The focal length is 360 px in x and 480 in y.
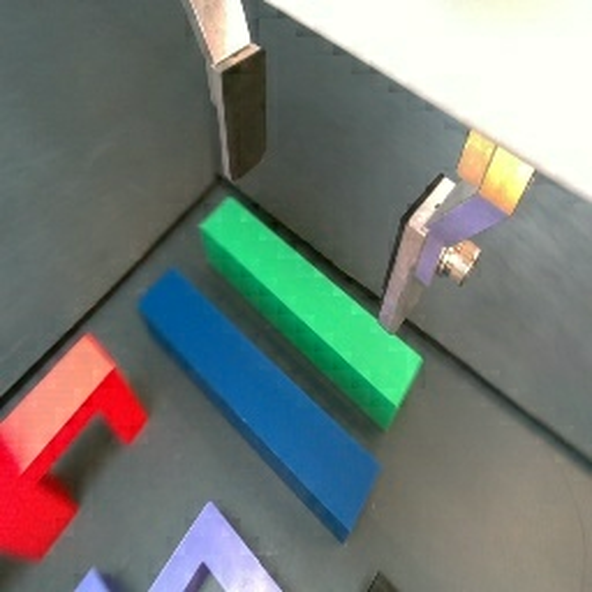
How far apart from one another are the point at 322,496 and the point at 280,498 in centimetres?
4.6

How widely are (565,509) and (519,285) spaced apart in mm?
122

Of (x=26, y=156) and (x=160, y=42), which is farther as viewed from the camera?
(x=160, y=42)

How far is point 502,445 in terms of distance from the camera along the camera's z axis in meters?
0.272

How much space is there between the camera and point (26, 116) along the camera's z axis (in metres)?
0.284

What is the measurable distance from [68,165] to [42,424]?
0.174 m

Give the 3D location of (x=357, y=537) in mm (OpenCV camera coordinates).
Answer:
(46, 122, 245)

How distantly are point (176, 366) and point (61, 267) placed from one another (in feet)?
0.381

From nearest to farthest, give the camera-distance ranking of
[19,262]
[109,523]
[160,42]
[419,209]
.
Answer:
[419,209]
[109,523]
[19,262]
[160,42]

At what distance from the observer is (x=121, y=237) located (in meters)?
0.331

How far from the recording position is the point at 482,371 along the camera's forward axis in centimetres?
28.7

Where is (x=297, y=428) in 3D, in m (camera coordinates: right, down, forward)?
(0.005, 0.065, 0.239)

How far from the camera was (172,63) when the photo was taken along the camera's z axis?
355 millimetres

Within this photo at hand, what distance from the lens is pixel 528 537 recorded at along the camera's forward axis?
244 mm

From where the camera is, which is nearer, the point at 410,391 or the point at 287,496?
the point at 287,496

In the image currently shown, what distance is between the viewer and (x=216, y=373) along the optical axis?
0.256 meters

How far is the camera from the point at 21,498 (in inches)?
8.04

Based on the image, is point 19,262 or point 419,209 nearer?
point 419,209

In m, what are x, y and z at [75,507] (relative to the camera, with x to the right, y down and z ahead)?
(-0.148, 0.109, 0.249)

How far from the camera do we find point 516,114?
6.0cm

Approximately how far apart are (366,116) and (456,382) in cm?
18.7

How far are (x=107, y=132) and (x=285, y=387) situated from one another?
0.235 meters

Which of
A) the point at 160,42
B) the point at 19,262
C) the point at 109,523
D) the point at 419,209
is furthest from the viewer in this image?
the point at 160,42
